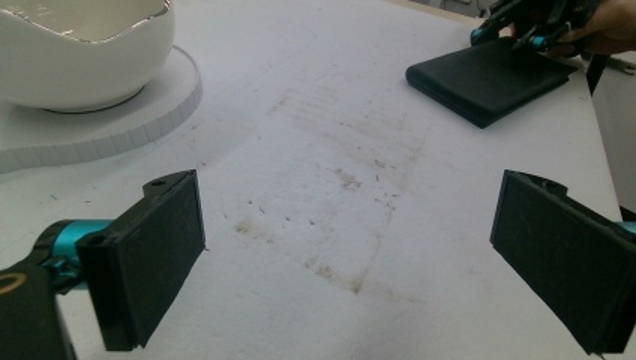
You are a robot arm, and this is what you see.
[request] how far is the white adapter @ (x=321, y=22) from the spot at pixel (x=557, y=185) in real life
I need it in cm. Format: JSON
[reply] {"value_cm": null}
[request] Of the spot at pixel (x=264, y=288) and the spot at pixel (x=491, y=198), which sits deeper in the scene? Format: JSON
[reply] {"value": "spot at pixel (x=491, y=198)"}
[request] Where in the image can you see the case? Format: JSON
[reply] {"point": [486, 77]}
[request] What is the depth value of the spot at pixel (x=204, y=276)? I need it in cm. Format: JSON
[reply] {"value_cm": 16}
